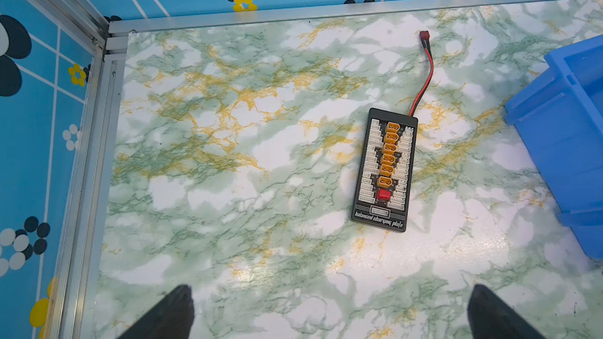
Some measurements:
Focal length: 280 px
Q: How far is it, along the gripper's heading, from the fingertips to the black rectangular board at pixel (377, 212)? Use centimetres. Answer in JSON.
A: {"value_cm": 20.7}
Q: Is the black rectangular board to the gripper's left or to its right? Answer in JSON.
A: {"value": "right"}
